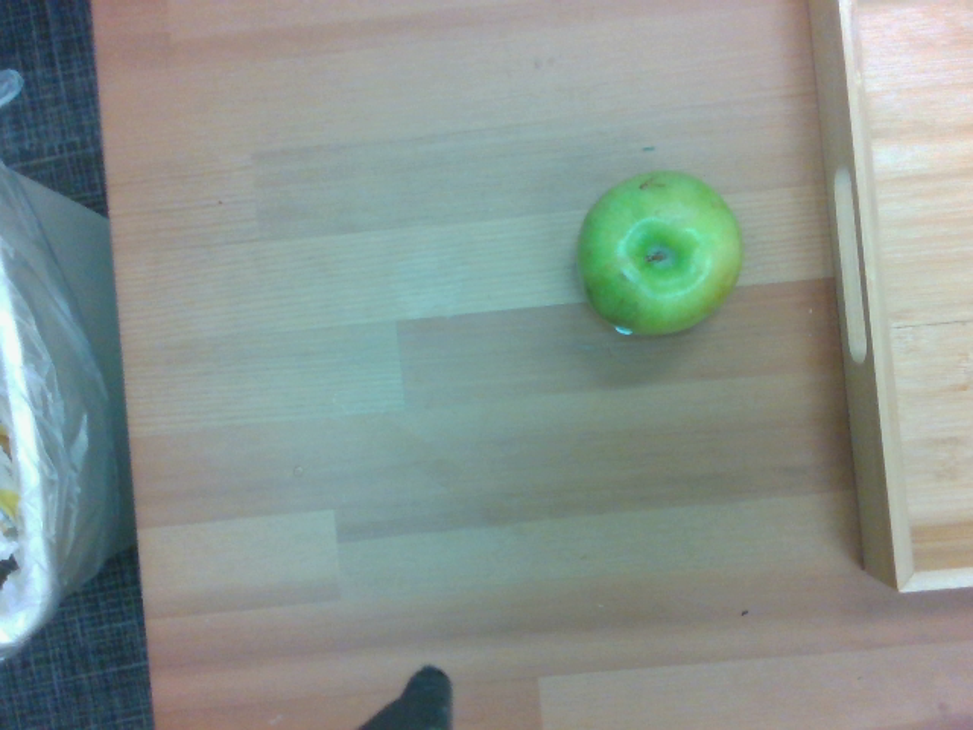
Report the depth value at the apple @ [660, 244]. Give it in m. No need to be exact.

0.36 m.

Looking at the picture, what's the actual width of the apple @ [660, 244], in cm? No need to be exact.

6 cm, roughly.

